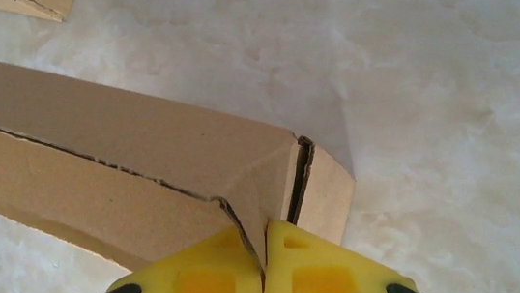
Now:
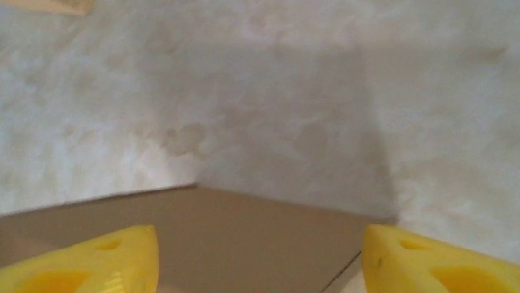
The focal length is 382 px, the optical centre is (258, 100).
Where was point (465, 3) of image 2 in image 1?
[457, 64]
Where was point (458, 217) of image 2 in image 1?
[439, 269]
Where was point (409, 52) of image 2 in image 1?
[402, 104]
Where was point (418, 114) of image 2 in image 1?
[407, 165]
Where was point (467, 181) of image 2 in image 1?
[449, 234]
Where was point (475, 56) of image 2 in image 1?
[463, 115]
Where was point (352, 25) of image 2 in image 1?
[348, 71]
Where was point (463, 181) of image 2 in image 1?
[446, 234]
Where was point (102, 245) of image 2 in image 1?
on the gripper
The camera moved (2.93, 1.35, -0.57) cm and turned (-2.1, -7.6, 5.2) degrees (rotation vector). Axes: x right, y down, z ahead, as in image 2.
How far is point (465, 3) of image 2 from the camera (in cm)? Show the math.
Match in image 1: (457, 64)
Lens distortion: small
Without the rotation = (457, 64) rotated by (2.1, 7.6, -5.2) degrees = (523, 24)
Shift in x = 523 - 465 = 58 px
Pixels from centre = 523 - 258 = 265 px
Depth = (focal length * move right - pixels from centre * move ahead) / shift = (382 * 2.93 - 265 * (-0.57)) / 58 = (1119.26 - (-151.05)) / 58 = 1270.31 / 58 = 21.9 cm
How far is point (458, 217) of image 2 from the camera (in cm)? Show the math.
Match in image 1: (439, 269)
Lens distortion: small
Without the rotation = (439, 269) rotated by (2.1, 7.6, -5.2) degrees = (518, 245)
Shift in x = 518 - 458 = 60 px
Pixels from centre = 518 - 258 = 260 px
Depth = (focal length * move right - pixels from centre * move ahead) / shift = (382 * 2.93 - 260 * (-0.57)) / 60 = (1119.26 - (-148.2)) / 60 = 1267.46 / 60 = 21.1 cm
